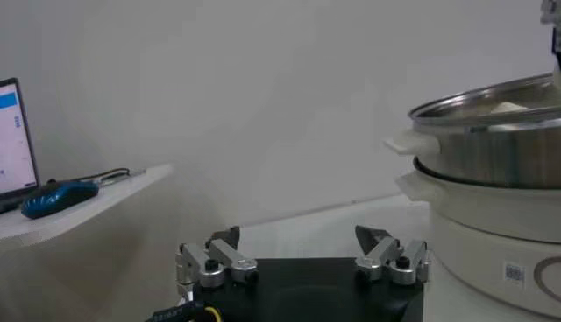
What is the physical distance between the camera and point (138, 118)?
70.9 centimetres

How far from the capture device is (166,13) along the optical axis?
0.65 m

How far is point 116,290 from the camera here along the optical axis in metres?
0.83

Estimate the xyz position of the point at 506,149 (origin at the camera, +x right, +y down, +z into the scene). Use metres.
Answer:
(0.206, -0.013, 0.263)

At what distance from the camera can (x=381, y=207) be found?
25.60 inches

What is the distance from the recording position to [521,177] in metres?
0.26

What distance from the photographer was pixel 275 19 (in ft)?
2.09

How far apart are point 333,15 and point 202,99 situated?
13.87 inches

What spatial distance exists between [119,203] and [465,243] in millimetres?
781

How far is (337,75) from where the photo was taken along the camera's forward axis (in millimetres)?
655

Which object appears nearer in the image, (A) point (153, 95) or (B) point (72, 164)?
(A) point (153, 95)

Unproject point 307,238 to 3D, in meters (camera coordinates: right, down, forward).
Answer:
(0.049, 0.154, 0.595)

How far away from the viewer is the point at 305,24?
635 mm

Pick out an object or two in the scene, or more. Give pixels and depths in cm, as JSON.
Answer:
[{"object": "steamer", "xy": [500, 131], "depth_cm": 26.1}]

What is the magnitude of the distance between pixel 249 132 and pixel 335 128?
206 mm

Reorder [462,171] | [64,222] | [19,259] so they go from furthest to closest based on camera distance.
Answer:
[19,259]
[64,222]
[462,171]

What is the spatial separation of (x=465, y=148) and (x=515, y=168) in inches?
1.84

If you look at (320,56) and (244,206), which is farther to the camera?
(244,206)
